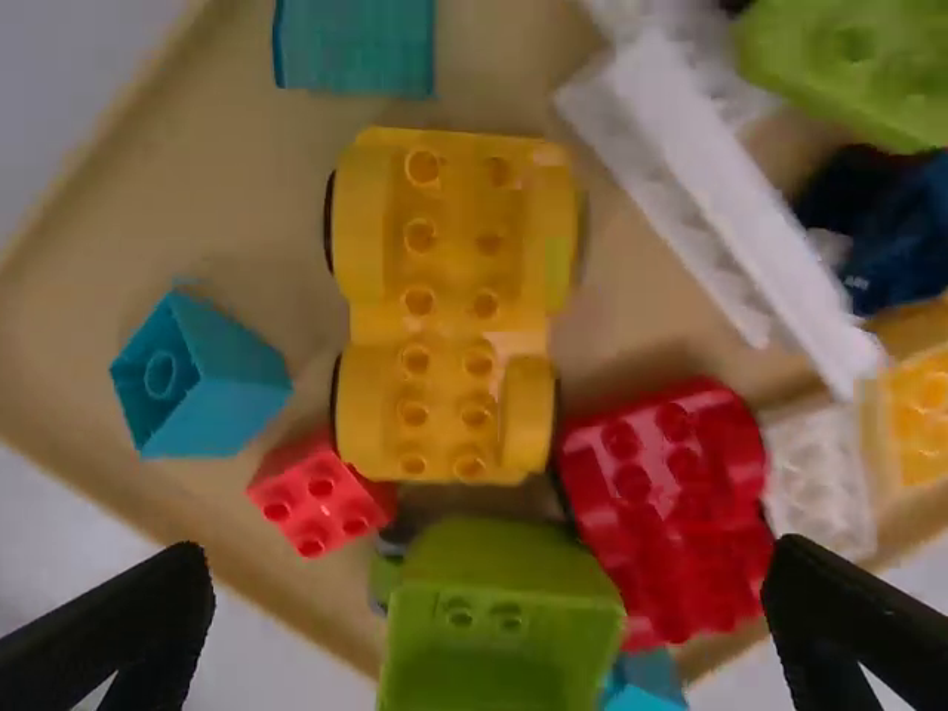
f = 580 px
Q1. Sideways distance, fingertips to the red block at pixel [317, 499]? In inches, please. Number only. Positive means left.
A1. +2.0

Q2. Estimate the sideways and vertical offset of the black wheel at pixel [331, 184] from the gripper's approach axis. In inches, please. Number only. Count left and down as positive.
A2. +1.5, -2.0

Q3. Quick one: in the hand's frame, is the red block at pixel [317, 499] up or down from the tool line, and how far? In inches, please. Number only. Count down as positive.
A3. +1.5

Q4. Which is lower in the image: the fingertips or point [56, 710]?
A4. Point [56, 710]

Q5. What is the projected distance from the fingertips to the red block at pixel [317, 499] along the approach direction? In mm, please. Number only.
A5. 64

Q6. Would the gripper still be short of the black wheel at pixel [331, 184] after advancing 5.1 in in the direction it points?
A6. No

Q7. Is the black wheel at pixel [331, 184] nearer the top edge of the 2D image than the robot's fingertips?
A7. Yes

